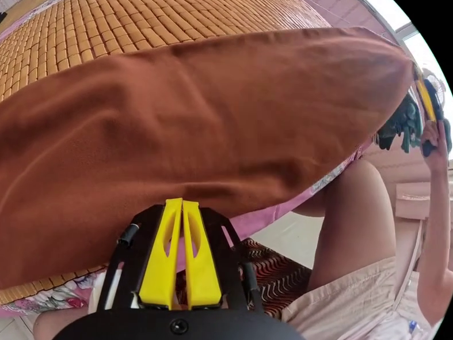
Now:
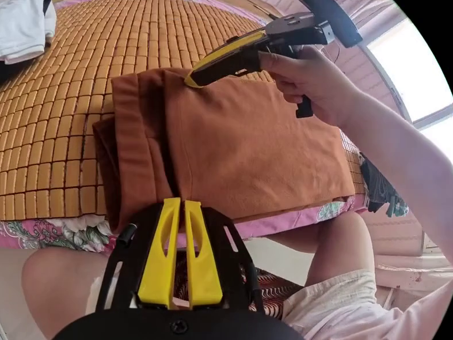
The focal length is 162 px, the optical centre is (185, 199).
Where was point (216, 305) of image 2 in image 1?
on the gripper
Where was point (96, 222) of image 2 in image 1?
[50, 293]
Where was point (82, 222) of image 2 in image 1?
[42, 295]
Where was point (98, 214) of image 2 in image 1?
[47, 289]
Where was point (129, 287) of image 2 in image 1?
on the gripper
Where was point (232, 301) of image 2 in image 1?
on the gripper
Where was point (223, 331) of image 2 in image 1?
on the gripper
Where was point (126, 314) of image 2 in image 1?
on the gripper
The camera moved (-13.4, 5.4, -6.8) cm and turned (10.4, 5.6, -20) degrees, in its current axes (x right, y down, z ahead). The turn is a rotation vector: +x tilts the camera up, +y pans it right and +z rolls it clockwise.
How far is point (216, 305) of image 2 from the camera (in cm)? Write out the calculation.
In image 1: it moves with the camera, so can't triangulate
Depth ≈ 5.9 cm
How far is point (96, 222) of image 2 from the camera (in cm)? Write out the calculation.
In image 1: (50, 293)
Lens distortion: too large to triangulate
Depth ≈ 18.4 cm
